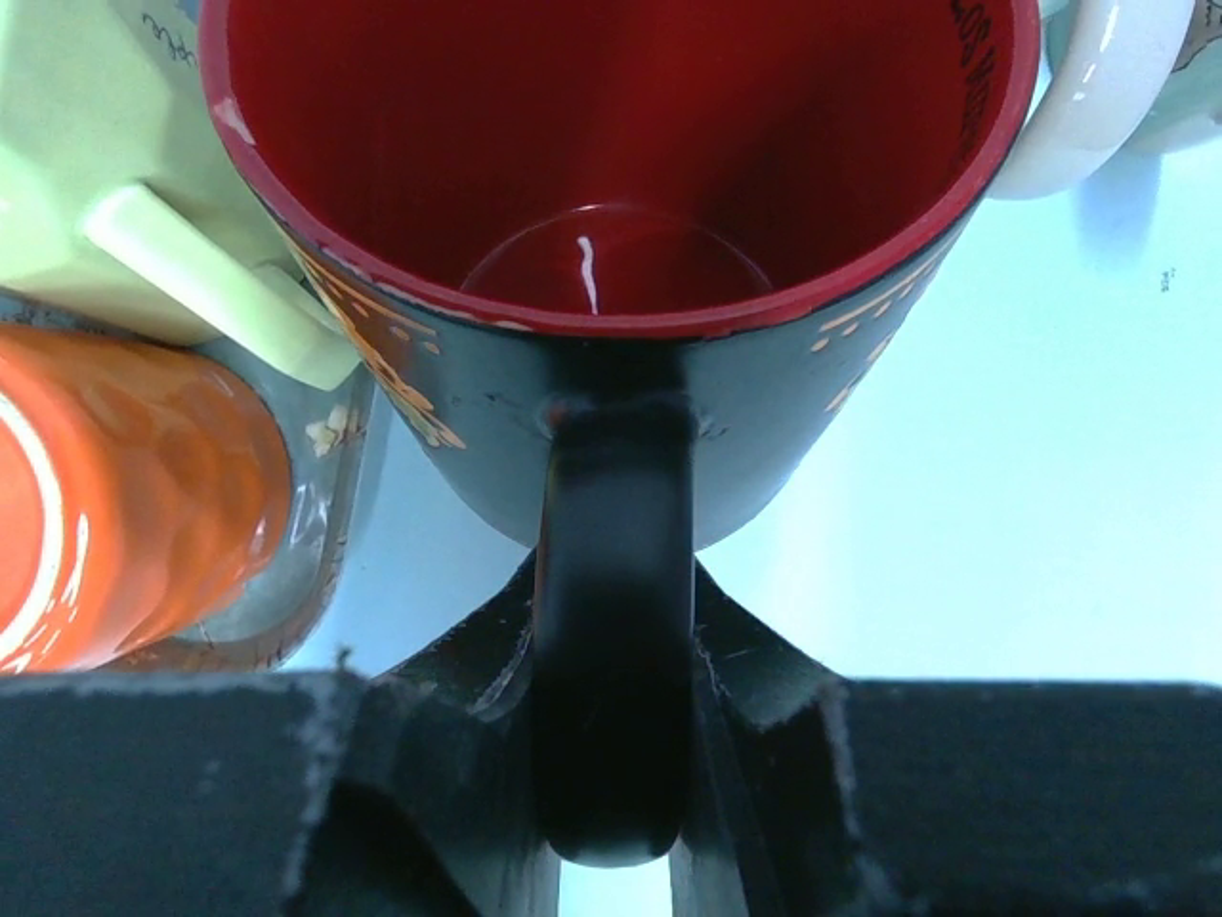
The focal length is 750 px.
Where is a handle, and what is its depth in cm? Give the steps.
Location: (256, 306)
Edge pixels: (98, 203), (353, 368)
Size in pixels = √((353 - 98)² + (368 - 203)²) = 304 px
Real size ≈ 6.7 cm
Distance from the camera = focal length · real size / size in pixels = 750 · 6.7 / 304 = 16.5 cm
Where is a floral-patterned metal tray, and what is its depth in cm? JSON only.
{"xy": [264, 625], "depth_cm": 22.9}
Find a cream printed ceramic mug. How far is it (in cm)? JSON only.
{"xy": [134, 228], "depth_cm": 14.7}
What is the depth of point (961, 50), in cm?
10.0
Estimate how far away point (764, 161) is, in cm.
15.0
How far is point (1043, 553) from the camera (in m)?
0.234
